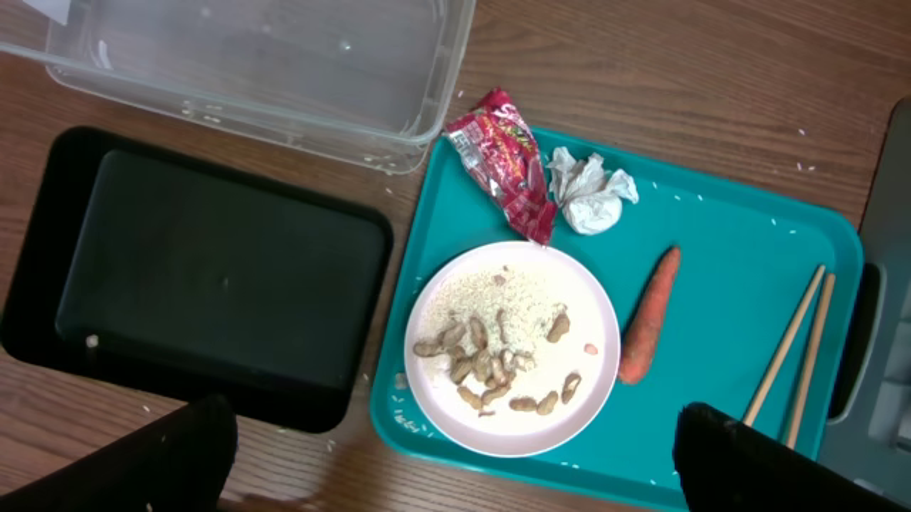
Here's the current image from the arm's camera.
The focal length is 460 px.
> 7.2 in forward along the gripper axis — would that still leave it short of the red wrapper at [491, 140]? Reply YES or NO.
YES.
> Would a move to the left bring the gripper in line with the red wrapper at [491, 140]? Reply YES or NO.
NO.
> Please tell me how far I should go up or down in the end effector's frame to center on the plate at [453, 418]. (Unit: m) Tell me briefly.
It's 0.231 m down.
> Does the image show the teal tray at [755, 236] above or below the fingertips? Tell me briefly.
In the image, the teal tray at [755, 236] is above the fingertips.
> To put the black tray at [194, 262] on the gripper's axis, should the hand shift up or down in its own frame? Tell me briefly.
Shift down.
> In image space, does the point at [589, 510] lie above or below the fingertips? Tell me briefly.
In the picture, the point at [589, 510] is below the fingertips.
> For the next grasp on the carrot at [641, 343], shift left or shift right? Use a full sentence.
In the photo, the carrot at [641, 343] is found to the right of the gripper.
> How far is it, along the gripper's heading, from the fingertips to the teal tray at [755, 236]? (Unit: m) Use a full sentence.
The approach-axis offset between the TCP and the teal tray at [755, 236] is 0.325 m.
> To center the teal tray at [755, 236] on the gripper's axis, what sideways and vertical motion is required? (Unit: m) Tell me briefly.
Go 0.280 m to the right and 0.100 m down.
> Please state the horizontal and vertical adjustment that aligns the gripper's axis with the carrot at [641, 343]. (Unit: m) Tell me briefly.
Shift 0.159 m to the right and 0.169 m down.
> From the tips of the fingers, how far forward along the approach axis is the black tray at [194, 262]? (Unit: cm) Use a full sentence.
The forward distance from the fingertips along the tool axis to the black tray at [194, 262] is 28.1 cm.
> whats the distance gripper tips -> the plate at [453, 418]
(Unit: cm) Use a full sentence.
The distance from the fingertips to the plate at [453, 418] is 32.5 cm.
